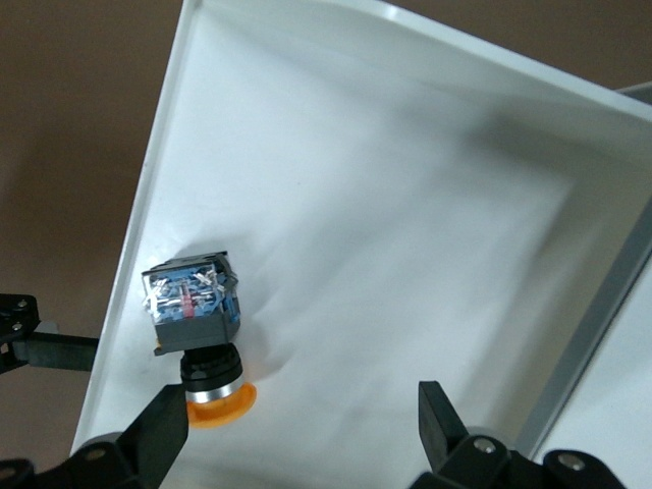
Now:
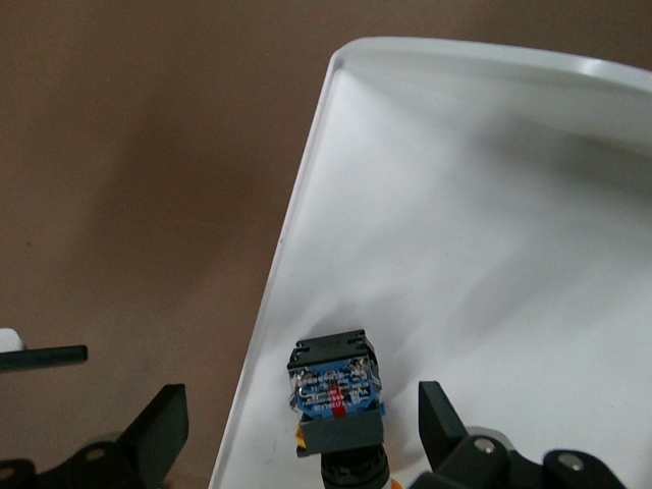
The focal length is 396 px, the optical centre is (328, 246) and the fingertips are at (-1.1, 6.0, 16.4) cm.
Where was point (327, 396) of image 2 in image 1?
[178, 300]
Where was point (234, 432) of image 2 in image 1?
[110, 343]
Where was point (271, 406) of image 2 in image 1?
[144, 318]
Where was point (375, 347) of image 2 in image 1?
[234, 265]
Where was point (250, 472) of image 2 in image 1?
[128, 380]
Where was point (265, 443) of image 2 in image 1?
[141, 354]
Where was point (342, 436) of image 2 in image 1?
[192, 336]
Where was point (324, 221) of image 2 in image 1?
[188, 150]
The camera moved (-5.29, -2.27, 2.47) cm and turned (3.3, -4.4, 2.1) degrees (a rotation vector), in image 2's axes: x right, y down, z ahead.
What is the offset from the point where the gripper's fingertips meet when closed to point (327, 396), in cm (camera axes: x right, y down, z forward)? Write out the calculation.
In image 1: (178, 300)
Lens distortion: small
With the camera's turn undone = (178, 300) rotated by (-3.3, 4.4, -2.1) degrees = (213, 327)
Shift in x = 213 − 327 = -114 px
Pixels from centre = 213 − 328 = -115 px
Depth = (focal length × move right − pixels from centre × move ahead) / shift = (396 × (-5.29) − (-115) × 2.47) / (-114) = (-2094.84 − (-284.05)) / (-114) = -1810.79 / (-114) = 15.9 cm
Right of the camera = (x − centre x) × depth / focal length = (327 − 328) × 15.9 / 396 = 0.0 cm
Down from the camera = (y − centre y) × depth / focal length = (396 − 246) × 15.9 / 396 = 6.0 cm
Offset = (right, down, depth) − fingertips = (0.0, 6.0, 15.9) − (-1.1, 6.0, 16.4) = (1.1, 0.0, -0.5) cm
Is that point where the fingertips would close? yes
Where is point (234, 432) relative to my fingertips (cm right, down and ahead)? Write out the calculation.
In image 1: (110, 343)
Lens distortion: small
With the camera's turn undone = (110, 343) rotated by (-3.3, 4.4, -2.1) degrees = (149, 371)
Shift in x = 149 − 234 = -85 px
Pixels from centre = 149 − 328 = -179 px
Depth = (focal length × move right − pixels from centre × move ahead) / shift = (396 × (-5.29) − (-179) × 2.47) / (-85) = (-2094.84 − (-442.13)) / (-85) = -1652.71 / (-85) = 19.4 cm
Right of the camera = (x − centre x) × depth / focal length = (234 − 328) × 19.4 / 396 = -4.6 cm
Down from the camera = (y − centre y) × depth / focal length = (432 − 246) × 19.4 / 396 = 9.1 cm
Offset = (right, down, depth) − fingertips = (-4.6, 9.1, 19.4) − (-1.1, 6.0, 16.4) = (-3.5, 3.1, 3.0) cm
Is that point where the fingertips would close? no
